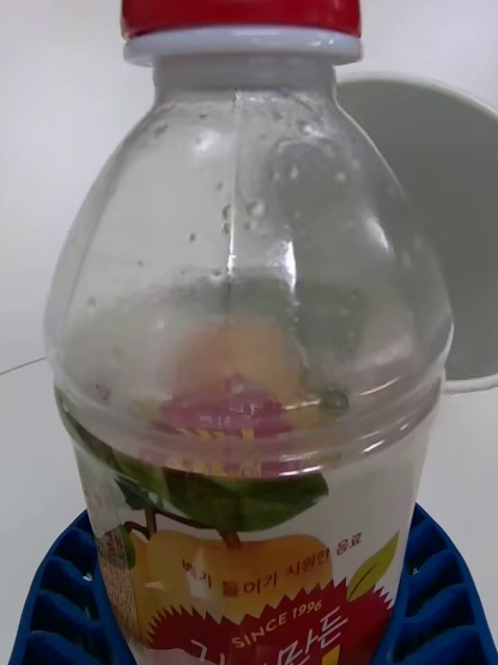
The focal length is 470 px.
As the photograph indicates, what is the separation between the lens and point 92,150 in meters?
0.515

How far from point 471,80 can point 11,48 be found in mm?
571

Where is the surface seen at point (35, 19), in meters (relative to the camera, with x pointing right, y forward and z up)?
(-0.251, 0.564, 0.366)

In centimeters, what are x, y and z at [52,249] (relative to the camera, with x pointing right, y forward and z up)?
(-19.7, 47.7, 8.3)

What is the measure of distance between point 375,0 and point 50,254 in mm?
576

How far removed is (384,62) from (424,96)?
1.264 feet

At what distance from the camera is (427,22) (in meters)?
0.663

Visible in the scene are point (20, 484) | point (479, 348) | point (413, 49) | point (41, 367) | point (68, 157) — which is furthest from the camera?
point (413, 49)

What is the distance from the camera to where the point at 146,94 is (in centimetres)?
54.5

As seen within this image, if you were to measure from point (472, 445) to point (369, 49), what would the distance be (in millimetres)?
523

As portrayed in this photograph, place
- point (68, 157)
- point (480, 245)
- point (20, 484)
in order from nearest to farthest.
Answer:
point (480, 245), point (20, 484), point (68, 157)

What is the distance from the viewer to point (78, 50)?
0.556m

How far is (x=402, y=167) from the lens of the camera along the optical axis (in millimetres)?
350

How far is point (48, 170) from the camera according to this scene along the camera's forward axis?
1.647ft

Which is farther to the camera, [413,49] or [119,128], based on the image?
[413,49]

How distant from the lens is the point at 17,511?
388 mm

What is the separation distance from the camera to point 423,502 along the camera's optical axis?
42.1 centimetres

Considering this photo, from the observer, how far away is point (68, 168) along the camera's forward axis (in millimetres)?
505

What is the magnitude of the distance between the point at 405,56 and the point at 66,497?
668 millimetres

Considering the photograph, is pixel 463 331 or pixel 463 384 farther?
pixel 463 331

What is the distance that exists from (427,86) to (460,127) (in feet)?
0.115

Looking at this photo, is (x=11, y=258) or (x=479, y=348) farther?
(x=11, y=258)

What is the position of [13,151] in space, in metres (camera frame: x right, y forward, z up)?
(-0.248, 0.504, 0.191)
